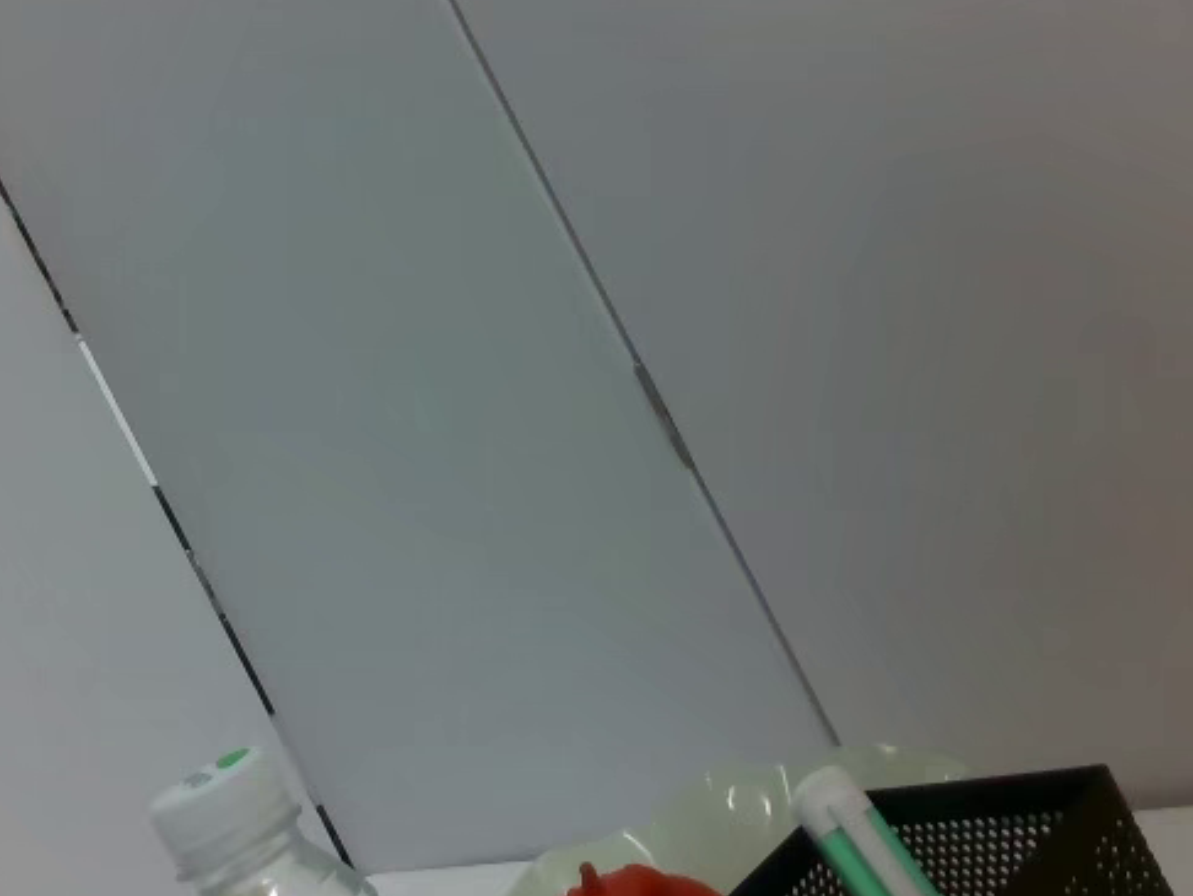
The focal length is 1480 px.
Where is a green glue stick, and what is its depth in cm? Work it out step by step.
Location: (865, 853)
Edges: (848, 893), (906, 851)
Size in the image = √((906 - 848)² + (893 - 851)²) = 72 px
True size ≈ 1.5 cm
Distance from the camera = focal length · true size / size in the image = 1480 · 1.5 / 72 = 30.8 cm
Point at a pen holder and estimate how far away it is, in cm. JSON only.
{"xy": [1039, 860], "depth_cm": 27.8}
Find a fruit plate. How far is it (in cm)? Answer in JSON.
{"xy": [718, 828], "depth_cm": 56.7}
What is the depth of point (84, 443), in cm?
90.7
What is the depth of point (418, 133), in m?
0.654
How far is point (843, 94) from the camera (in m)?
0.509
